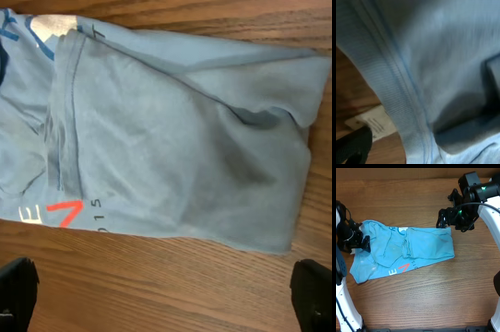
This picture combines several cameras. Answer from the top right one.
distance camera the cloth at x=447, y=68 About 0.077 metres
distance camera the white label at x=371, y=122 About 0.098 metres
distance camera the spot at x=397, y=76 About 0.078 metres
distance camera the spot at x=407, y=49 About 0.070 metres
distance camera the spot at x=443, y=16 About 0.062 metres
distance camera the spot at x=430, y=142 About 0.114 metres
